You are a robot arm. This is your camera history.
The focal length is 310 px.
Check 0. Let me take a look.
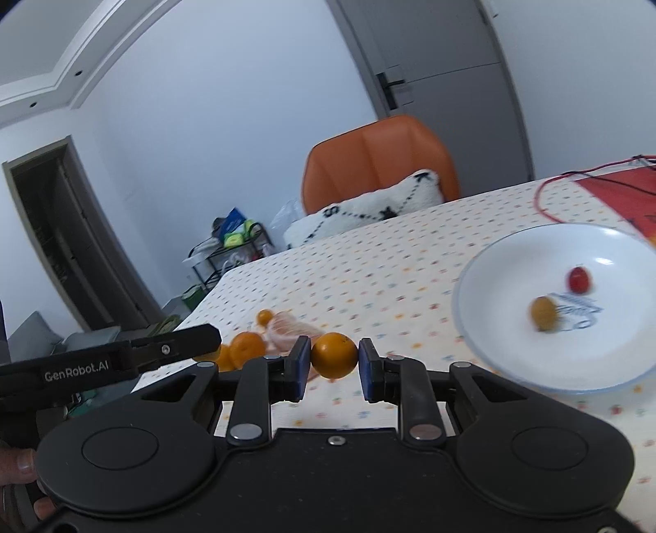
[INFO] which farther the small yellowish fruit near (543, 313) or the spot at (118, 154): spot at (118, 154)
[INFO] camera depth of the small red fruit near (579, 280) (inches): 8.1
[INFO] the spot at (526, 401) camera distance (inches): 2.4
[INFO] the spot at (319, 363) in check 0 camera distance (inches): 4.9
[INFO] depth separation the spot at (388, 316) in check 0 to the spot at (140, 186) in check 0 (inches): 71.7
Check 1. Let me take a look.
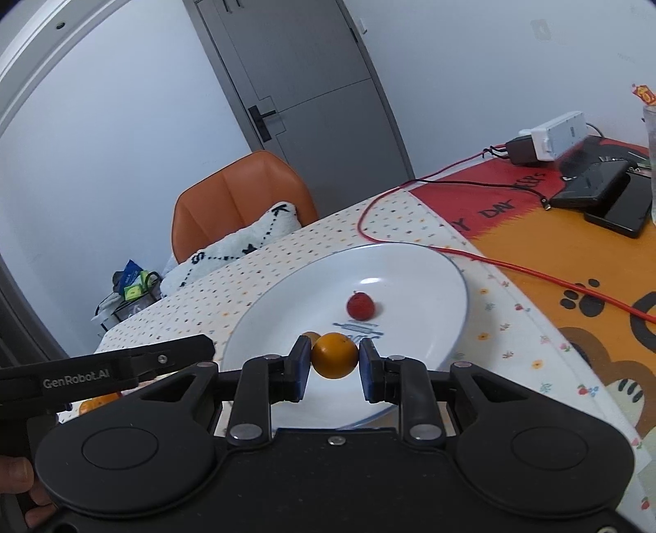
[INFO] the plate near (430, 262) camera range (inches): 9.9
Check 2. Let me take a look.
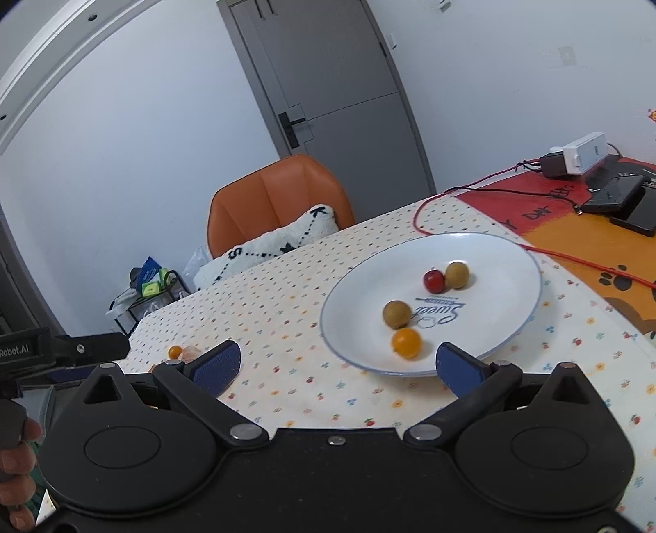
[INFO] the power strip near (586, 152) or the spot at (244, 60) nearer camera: power strip near (586, 152)
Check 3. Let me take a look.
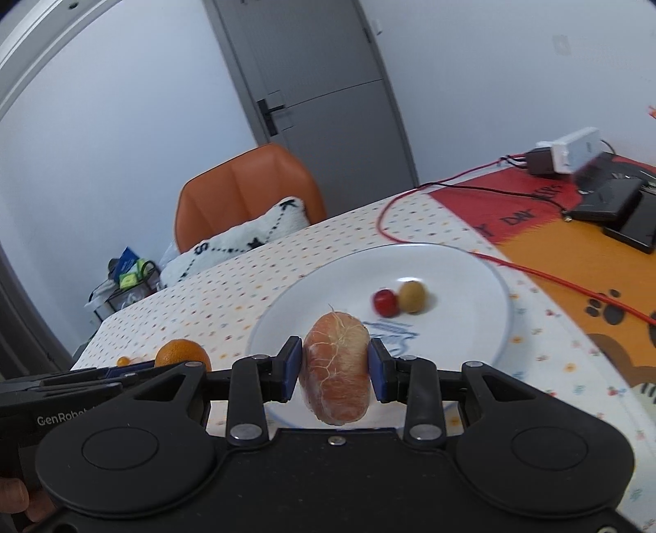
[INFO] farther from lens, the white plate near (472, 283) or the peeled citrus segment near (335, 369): white plate
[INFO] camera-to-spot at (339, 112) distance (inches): 65.2
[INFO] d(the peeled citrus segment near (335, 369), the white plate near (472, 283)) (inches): 6.3
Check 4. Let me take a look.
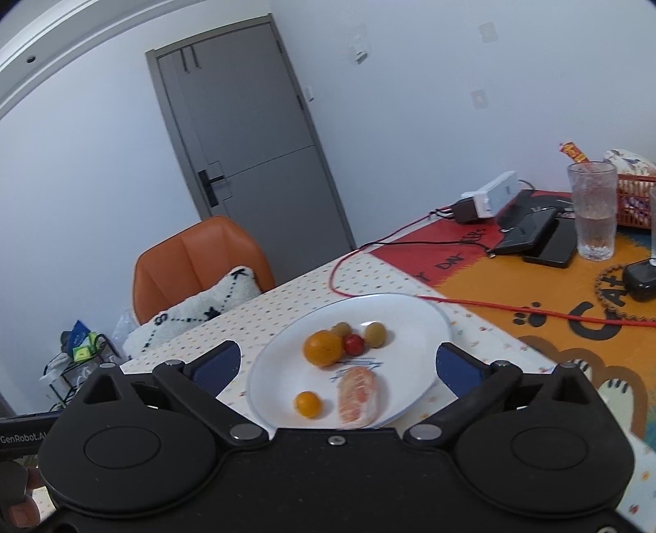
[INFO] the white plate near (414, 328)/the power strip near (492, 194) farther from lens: power strip
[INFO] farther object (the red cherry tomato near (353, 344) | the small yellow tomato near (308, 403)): red cherry tomato
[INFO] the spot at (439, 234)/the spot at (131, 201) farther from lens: spot at (131, 201)
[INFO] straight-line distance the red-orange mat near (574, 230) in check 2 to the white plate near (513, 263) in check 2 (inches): 6.1
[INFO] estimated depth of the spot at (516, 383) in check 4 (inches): 2.9
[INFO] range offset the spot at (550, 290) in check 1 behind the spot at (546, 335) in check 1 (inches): 1.4
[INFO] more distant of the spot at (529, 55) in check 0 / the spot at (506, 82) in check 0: spot at (506, 82) in check 0
